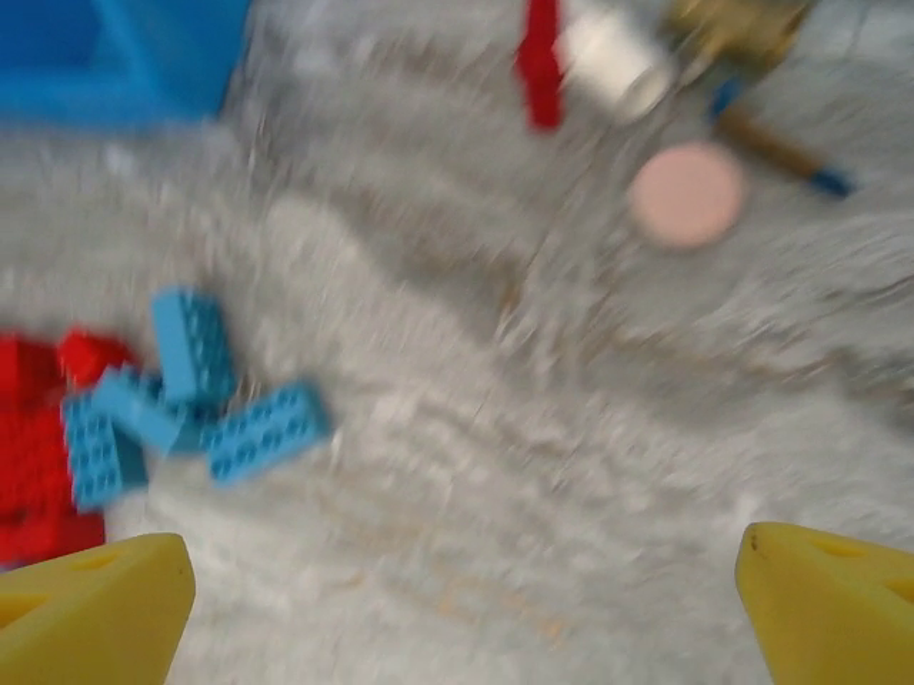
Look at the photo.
How far are you from the light blue brick located at <106, 460>? Measure from the fingertips. Don't use digits.
Answer: Twenty-nine centimetres.
